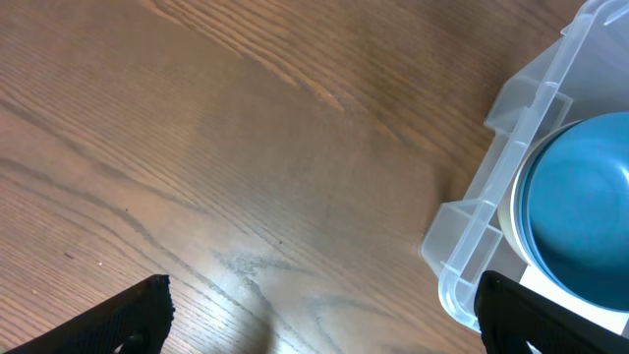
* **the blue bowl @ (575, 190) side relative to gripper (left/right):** right
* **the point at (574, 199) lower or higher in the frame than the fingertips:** higher
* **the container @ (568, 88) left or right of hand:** right
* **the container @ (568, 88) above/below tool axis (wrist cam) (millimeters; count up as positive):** 4
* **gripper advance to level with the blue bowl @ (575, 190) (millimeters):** 214
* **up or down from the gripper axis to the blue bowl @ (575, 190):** down
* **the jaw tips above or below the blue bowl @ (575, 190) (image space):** below
